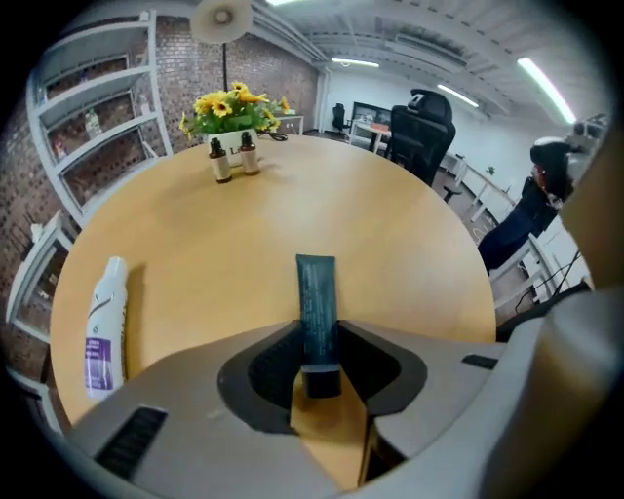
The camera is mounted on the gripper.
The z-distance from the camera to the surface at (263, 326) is 10.6 cm.
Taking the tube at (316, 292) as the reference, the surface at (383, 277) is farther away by 3.7 cm.
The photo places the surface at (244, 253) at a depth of 14.8 cm.
